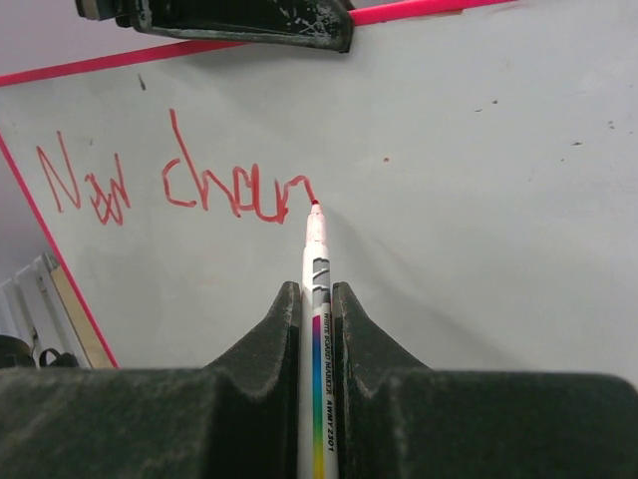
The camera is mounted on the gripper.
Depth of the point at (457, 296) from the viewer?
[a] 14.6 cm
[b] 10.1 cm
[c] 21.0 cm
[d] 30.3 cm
[c] 21.0 cm
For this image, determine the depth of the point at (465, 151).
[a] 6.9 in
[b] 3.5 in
[a] 6.9 in
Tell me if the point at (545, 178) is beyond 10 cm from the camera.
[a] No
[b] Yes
[b] Yes
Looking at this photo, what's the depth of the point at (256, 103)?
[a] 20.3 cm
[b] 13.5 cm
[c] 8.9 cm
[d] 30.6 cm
[a] 20.3 cm
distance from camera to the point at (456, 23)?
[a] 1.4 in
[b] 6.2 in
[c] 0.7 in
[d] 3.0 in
[b] 6.2 in
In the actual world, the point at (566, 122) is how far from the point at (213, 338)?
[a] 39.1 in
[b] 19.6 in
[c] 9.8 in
[c] 9.8 in
